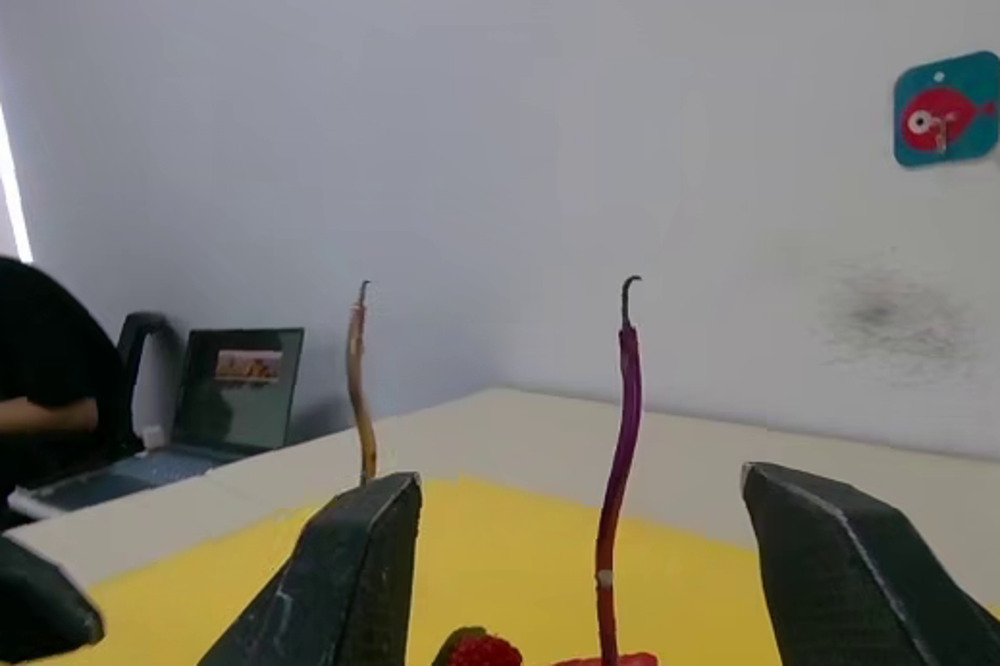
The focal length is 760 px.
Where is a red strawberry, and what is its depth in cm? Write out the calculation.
Position in the image: (484, 657)
Opposite edges: (446, 665), (519, 665)
Apparent size = 519 - 446 = 73 px
Physical size ≈ 1.7 cm
Depth = focal length * physical size / apparent size = 760 * 1.7 / 73 = 17.7 cm
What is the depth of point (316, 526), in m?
0.076
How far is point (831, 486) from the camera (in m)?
0.085
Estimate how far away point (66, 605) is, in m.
0.156
